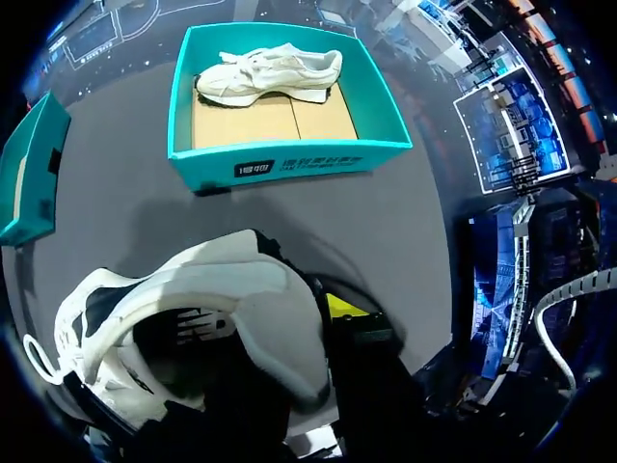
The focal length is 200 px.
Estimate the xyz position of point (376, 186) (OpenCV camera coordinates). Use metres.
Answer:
(0.144, -0.081, 0.447)

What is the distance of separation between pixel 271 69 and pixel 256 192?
22.5 cm

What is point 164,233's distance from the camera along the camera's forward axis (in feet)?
0.919

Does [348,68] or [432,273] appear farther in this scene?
[432,273]

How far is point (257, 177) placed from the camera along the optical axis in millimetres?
322

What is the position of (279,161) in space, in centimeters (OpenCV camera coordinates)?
(-4.7, -8.4, 27.5)

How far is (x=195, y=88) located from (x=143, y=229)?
305mm

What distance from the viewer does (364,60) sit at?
333 millimetres

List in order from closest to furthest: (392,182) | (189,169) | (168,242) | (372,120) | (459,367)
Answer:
1. (189,169)
2. (168,242)
3. (372,120)
4. (392,182)
5. (459,367)

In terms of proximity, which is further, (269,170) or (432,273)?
(432,273)

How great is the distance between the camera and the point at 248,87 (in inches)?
11.82

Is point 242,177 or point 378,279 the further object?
point 378,279

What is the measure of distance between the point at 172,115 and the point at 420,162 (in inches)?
23.68

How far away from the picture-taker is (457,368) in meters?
1.616

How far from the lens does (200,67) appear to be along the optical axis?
0.294 meters

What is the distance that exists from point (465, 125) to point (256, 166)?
353.9 centimetres

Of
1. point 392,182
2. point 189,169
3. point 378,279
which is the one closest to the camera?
point 189,169

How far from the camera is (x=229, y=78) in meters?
0.273

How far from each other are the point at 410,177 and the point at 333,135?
24.3 cm

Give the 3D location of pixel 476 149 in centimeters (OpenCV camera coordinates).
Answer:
(262.9, -117.1, 234.8)

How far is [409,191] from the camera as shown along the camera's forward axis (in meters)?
0.489

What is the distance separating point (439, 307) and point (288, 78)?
0.705 meters

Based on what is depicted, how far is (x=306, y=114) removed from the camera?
0.398 metres
